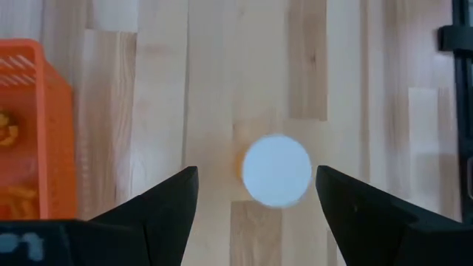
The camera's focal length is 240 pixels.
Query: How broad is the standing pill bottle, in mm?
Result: about 45mm
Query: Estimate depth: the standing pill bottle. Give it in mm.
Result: about 151mm
